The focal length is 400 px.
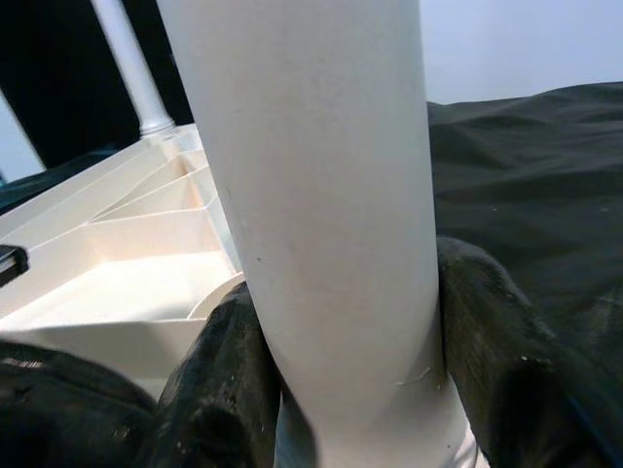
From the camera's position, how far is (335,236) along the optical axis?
0.058 metres

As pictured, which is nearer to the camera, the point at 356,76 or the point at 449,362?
the point at 356,76

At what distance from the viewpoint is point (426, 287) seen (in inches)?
2.59

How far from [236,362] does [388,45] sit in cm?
5.2

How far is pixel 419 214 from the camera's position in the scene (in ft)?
0.202

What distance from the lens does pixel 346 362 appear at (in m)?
0.066

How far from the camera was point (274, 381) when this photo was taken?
73 mm

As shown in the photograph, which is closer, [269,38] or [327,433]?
[269,38]

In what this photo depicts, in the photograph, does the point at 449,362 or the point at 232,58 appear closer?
the point at 232,58

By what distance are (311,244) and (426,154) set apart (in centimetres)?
2.4

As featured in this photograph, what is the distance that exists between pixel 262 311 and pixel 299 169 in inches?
1.03

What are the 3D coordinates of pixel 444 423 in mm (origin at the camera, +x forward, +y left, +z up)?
(80, -27, -40)

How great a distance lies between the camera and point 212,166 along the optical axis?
62mm

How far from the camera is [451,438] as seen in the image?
0.081m

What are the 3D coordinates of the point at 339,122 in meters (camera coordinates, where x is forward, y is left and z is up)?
(0.054, -0.004, 0.014)

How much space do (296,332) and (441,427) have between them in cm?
4.0

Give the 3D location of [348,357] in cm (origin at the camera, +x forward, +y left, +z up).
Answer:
(6.6, -0.6, -2.2)

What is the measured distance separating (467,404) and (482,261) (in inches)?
1.01

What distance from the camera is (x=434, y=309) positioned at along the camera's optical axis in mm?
69

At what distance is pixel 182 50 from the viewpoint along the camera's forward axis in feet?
0.185

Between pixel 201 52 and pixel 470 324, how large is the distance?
0.059 m
